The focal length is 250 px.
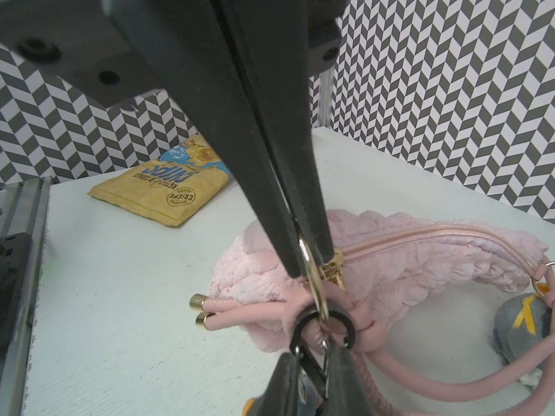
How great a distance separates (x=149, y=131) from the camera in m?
0.586

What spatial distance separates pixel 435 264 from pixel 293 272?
128 millimetres

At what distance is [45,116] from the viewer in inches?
19.23

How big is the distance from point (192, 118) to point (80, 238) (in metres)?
0.408

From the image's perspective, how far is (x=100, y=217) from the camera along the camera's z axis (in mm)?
411

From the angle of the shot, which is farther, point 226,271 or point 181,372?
point 181,372

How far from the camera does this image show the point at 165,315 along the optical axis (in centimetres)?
27.1

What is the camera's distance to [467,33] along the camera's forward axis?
1.428ft

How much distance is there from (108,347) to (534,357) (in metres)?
0.346

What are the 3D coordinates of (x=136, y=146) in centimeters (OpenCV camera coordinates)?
(-31.9, -13.1, 58.7)

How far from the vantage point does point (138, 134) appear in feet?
1.901

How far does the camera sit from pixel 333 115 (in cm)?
75.8

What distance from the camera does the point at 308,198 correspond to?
86 millimetres

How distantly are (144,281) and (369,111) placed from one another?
613 mm

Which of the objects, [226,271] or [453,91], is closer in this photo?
[226,271]

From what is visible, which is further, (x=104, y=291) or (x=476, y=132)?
(x=476, y=132)

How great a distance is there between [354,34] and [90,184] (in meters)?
0.677

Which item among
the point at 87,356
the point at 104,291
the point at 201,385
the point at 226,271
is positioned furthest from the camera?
the point at 104,291

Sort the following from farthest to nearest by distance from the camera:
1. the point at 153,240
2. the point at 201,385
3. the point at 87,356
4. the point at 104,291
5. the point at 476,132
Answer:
the point at 476,132
the point at 153,240
the point at 104,291
the point at 87,356
the point at 201,385

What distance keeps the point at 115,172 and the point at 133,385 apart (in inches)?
17.81

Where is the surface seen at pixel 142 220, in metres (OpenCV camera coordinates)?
(-0.211, 0.019, 0.403)

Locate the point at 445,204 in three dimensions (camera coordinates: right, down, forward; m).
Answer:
(0.311, -0.006, 0.451)

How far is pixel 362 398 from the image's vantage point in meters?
0.062
